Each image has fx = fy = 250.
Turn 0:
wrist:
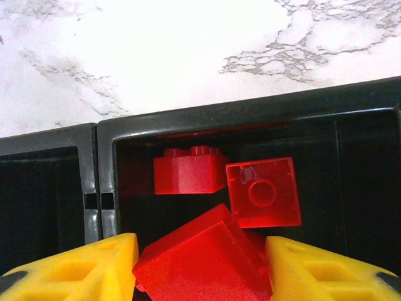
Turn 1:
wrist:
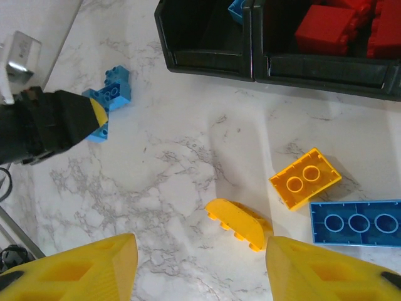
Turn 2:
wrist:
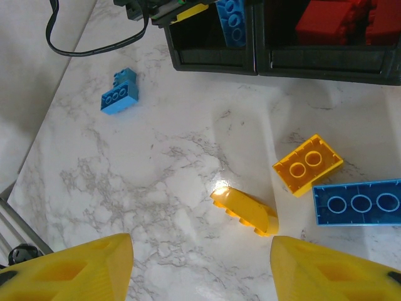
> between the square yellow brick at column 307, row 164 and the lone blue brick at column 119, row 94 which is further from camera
the lone blue brick
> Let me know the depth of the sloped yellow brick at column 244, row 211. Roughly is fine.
22 cm
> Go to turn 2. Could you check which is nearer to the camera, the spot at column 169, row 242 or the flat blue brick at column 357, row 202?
the flat blue brick at column 357, row 202
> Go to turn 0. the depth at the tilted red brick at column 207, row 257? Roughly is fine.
8 cm
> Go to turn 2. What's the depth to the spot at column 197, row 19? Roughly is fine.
32 cm
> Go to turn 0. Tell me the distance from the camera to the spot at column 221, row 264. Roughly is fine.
8 cm
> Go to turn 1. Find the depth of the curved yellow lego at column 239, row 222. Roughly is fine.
21 cm
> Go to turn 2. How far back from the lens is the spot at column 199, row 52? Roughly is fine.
29 cm
